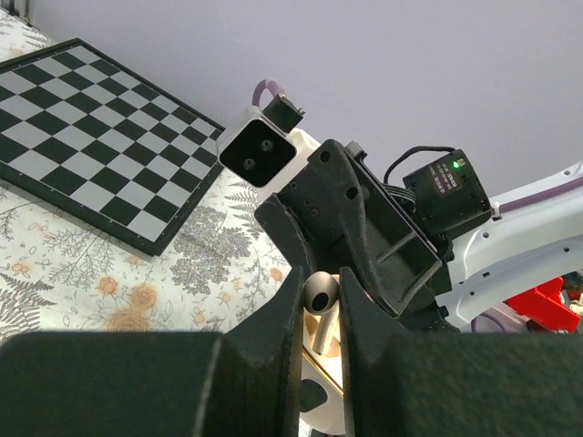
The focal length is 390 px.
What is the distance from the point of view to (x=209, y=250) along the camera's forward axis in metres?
0.550

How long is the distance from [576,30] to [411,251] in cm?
54.5

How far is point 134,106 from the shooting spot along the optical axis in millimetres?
640

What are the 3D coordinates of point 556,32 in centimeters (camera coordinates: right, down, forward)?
(38.7, -27.4, 53.5)

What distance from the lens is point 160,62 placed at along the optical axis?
708 millimetres

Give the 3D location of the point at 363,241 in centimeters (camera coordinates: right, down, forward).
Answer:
(3.6, 1.2, 19.2)

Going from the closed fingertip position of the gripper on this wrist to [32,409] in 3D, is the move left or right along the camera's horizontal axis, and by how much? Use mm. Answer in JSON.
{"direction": "left", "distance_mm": 33}

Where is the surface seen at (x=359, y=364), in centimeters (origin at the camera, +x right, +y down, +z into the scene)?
(1.2, 2.6, 6.8)

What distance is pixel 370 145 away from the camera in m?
0.701

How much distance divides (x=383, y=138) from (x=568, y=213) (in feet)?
1.260

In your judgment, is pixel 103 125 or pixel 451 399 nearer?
pixel 451 399

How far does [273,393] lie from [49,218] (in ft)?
1.629

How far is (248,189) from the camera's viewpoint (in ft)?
2.202

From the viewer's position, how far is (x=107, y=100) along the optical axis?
62.1cm

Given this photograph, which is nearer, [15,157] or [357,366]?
[357,366]

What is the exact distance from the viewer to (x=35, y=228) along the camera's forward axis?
459 mm

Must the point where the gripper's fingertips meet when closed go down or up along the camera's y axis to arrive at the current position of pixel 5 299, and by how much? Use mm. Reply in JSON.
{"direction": "down", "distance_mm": 57}

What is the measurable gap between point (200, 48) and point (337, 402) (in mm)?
660

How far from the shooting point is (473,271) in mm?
380

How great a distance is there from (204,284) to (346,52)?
1.371 feet

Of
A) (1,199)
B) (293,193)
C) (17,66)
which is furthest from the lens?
(17,66)

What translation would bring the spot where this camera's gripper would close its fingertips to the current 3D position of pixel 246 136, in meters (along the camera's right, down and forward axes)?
(-0.041, -0.074, 0.111)

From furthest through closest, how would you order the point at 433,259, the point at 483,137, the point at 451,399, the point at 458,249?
the point at 483,137, the point at 458,249, the point at 433,259, the point at 451,399

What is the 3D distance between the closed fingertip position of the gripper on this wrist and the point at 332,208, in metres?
0.102

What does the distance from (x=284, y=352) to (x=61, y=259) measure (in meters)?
0.447

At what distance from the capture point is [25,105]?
0.538 metres

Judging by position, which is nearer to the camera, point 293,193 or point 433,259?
point 433,259
